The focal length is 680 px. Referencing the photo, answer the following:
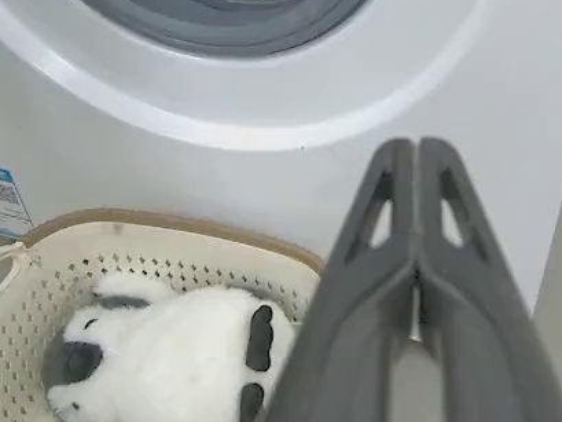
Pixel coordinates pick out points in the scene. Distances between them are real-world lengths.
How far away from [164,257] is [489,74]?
363 millimetres

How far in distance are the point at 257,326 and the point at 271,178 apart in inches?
4.83

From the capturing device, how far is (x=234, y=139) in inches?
22.84

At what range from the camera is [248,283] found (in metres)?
0.65

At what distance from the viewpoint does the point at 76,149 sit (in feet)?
2.18

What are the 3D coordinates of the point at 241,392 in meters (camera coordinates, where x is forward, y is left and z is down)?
(0.568, 0.029, 0.141)

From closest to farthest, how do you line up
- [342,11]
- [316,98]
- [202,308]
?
[342,11] → [316,98] → [202,308]

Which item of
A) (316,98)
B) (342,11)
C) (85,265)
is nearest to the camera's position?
(342,11)

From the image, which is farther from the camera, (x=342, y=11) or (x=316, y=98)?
(x=316, y=98)

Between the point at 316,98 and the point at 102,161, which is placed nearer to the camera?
the point at 316,98

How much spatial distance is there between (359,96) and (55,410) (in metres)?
0.37

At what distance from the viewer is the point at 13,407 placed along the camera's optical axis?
0.64 meters

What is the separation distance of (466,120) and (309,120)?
0.440 feet

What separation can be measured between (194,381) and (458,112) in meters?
0.29

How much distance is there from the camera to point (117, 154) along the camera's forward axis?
0.65 metres

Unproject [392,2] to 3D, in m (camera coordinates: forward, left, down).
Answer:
(0.450, -0.075, -0.144)

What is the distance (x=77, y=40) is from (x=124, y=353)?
0.862ft

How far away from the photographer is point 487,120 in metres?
0.46

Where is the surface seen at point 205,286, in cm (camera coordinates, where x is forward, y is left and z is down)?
(67.8, 6.9, 7.0)

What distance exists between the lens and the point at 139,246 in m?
0.67

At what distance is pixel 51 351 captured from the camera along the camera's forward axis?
63.8 cm

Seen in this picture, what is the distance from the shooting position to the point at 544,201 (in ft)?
1.61
